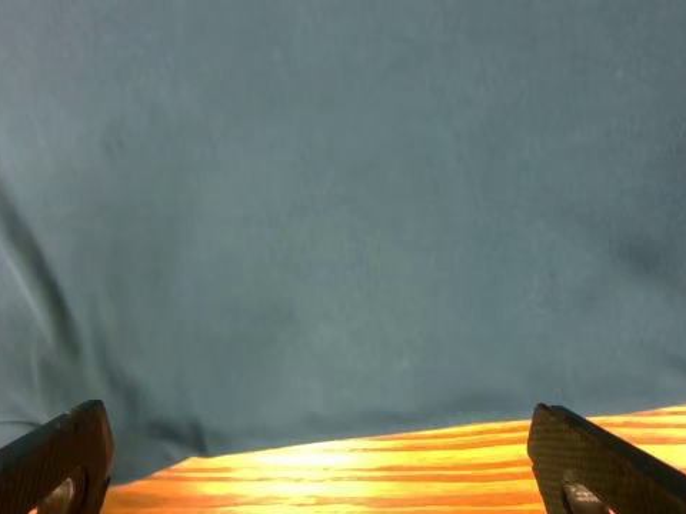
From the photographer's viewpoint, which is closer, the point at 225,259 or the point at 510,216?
the point at 510,216

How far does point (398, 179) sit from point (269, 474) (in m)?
0.22

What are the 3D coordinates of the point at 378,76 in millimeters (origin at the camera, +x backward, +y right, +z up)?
(-226, 17, 88)

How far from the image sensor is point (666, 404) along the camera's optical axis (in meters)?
0.24

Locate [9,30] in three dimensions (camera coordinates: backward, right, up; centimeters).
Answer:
(-27.0, -20.1, 13.7)

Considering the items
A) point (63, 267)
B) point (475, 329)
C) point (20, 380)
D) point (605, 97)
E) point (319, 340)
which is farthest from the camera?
point (20, 380)

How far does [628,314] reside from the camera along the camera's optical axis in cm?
22.9

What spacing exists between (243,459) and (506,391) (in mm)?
185

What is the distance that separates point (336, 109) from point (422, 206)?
0.07 m

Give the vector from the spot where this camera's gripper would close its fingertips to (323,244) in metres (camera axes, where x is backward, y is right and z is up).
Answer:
(-0.164, -0.008, 0.041)

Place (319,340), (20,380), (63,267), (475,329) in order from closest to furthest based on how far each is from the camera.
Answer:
(475,329), (319,340), (63,267), (20,380)

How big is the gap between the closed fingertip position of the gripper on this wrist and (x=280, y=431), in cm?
22.9

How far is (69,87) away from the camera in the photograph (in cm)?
27.1

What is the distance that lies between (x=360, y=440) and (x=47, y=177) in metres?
0.26

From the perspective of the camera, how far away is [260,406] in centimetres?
30.3

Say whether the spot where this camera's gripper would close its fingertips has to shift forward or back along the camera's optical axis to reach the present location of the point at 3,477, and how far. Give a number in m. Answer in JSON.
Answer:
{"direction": "back", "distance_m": 0.033}

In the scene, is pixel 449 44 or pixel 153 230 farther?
pixel 153 230

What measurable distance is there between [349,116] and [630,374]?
193 millimetres

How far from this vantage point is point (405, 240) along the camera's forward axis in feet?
0.81

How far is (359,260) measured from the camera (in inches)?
10.08

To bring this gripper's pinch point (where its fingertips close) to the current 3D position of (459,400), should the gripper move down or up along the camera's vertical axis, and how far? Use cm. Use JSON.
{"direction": "down", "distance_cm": 4.7}

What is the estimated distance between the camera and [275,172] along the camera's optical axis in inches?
9.98

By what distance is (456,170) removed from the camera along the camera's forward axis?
230 mm

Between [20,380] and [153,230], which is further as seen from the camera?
[20,380]

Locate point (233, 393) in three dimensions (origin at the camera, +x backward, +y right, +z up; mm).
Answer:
(-306, -73, -91)

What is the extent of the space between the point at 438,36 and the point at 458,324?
0.14m

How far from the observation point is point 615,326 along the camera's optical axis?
0.23 metres
